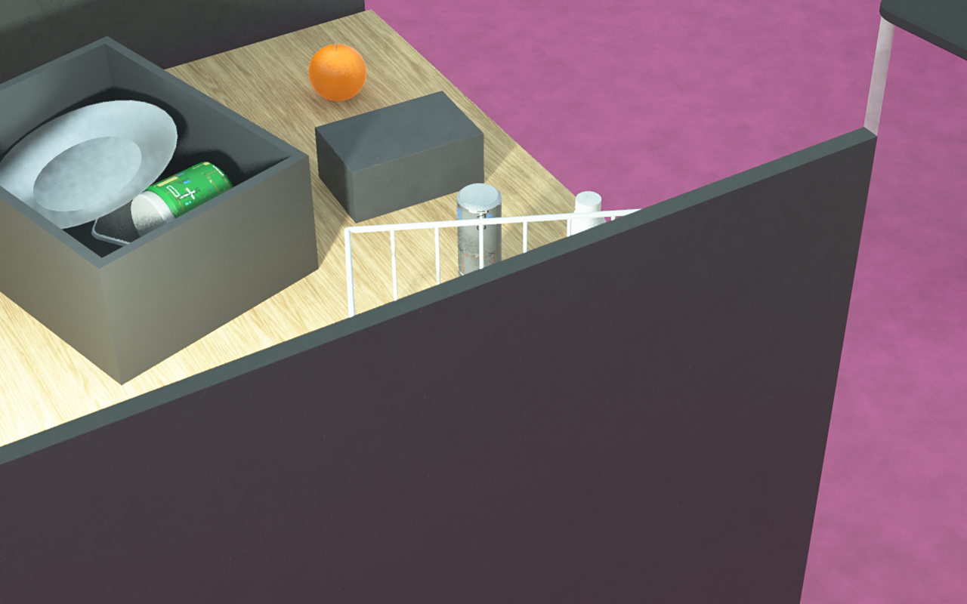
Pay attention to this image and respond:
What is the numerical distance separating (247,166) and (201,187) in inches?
3.44

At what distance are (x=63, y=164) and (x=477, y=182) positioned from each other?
0.530m

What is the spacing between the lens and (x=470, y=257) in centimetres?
202.3

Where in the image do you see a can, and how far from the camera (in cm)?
[468, 236], 200.4 cm

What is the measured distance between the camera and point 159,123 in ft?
6.926

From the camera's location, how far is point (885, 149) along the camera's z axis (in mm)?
3599

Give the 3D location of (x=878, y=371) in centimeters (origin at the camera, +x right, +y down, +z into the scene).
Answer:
(71.0, 12.6, 304.9)

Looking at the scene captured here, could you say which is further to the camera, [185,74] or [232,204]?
[185,74]

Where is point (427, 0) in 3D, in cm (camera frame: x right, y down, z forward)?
(-13.6, -73.2, 411.0)

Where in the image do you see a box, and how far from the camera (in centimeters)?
[400, 155], 215.2 centimeters

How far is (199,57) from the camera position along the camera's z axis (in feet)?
8.356

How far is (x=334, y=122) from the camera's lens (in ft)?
7.261

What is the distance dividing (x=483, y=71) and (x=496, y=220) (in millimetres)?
2026

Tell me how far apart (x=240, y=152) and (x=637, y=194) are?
1.527 metres

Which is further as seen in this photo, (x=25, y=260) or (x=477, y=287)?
(x=25, y=260)

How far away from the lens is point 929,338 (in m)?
3.119

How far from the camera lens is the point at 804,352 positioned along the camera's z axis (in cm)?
178.8

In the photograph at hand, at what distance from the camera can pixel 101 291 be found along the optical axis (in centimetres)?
185.3

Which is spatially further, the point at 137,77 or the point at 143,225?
the point at 137,77
